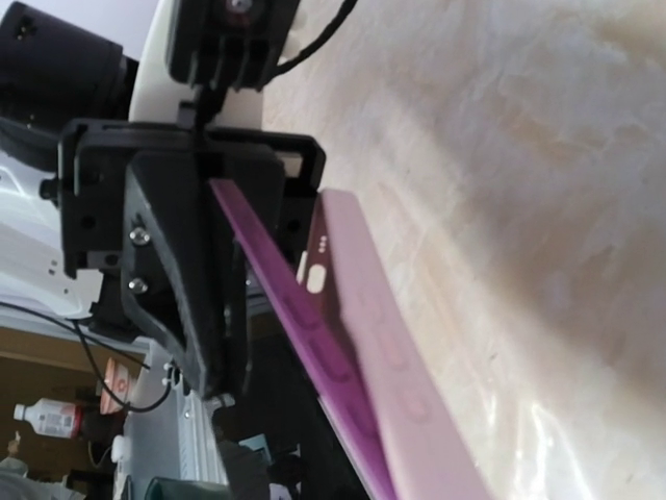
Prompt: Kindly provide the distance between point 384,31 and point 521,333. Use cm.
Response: 25.5

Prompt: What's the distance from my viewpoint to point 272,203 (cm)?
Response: 17.8

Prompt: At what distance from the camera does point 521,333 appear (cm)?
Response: 19.3

